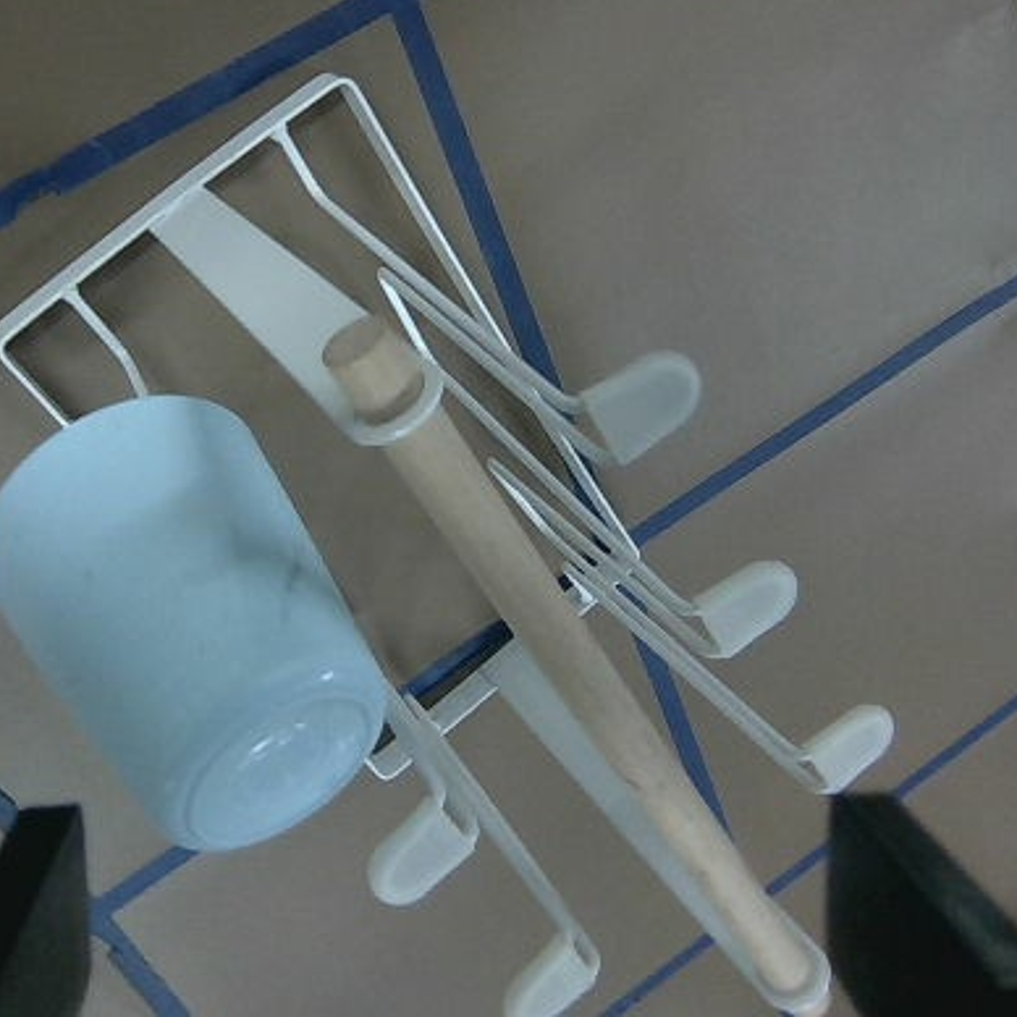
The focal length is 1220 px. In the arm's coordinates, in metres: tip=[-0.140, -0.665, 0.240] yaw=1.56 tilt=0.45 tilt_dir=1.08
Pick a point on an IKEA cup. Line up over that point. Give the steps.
IKEA cup: at (153, 570)
Going straight down, the gripper lands at: (247, 568)
Error right in the image ≈ -0.017 m
Error up in the image ≈ 0.002 m
Image right, in the arm's axes = (cos(yaw), sin(yaw)) = (cos(1.56), sin(1.56)) = (0.011, 1.000)
Image up, in the arm's axes = (-sin(yaw), cos(yaw)) = (-1.000, 0.011)
Move = error right · image right + error up · image up = -0.017 · (0.011, 1.000) + 0.002 · (-1.000, 0.011) = (-0.002, -0.017) m
Goal = tip + move = (-0.140, -0.665) + (-0.002, -0.017) = (-0.142, -0.682) m
Distance to move = √((-0.002)² + (-0.017)²) = 0.017 m
Lined up before the move (within 0.02 m)? 0.017 < 0.02, so yes
